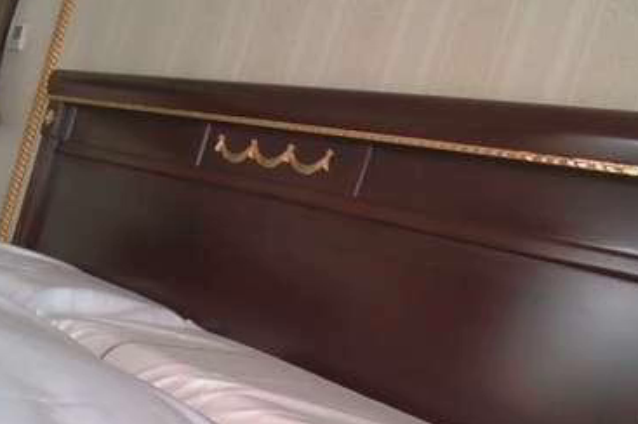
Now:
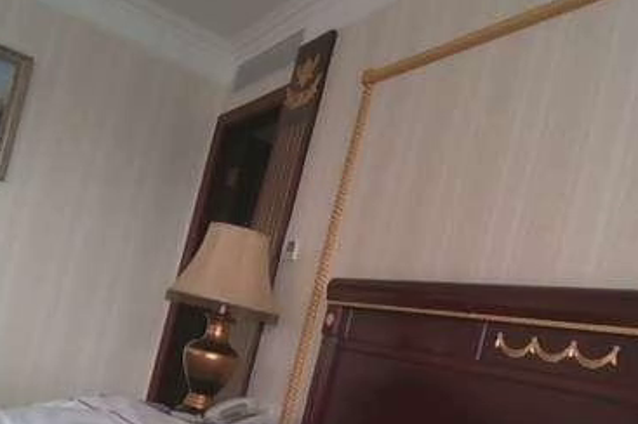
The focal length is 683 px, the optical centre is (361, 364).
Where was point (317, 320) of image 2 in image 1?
[38, 119]
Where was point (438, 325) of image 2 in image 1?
[163, 126]
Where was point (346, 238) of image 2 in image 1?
[79, 25]
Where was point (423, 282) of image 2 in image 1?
[151, 75]
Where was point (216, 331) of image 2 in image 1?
out of view
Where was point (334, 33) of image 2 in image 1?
out of view
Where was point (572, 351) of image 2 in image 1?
[289, 156]
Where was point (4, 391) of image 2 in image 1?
out of view
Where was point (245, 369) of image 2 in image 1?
out of view
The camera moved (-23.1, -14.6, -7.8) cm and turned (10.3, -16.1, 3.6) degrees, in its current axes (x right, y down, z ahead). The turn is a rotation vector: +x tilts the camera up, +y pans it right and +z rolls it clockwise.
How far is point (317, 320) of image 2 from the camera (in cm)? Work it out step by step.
Same point in image 1: (38, 119)
Lens distortion: small
Corrected for the turn = (38, 119) rotated by (-10.3, 16.1, -3.6) degrees = (250, 278)
Parallax in x = 250 - 317 = -67 px
Pixels from centre = 250 - 361 = -111 px
Depth = (focal length * move right - pixels from centre * move ahead) / parallax = (683 * (-23.1) - (-111) * (-7.8)) / (-67) = (-15777.3 - 865.8) / (-67) = -16643.1 / (-67) = 248.4 cm
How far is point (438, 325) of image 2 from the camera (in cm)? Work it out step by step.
Same point in image 1: (163, 126)
Lens distortion: small
Corrected for the turn = (163, 126) rotated by (-10.3, 16.1, -3.6) degrees = (355, 270)
Parallax in x = 355 - 438 = -83 px
Pixels from centre = 355 - 361 = -6 px
Depth = (focal length * move right - pixels from centre * move ahead) / parallax = (683 * (-23.1) - (-6) * (-7.8)) / (-83) = (-15777.3 - 46.8) / (-83) = -15824.1 / (-83) = 190.7 cm
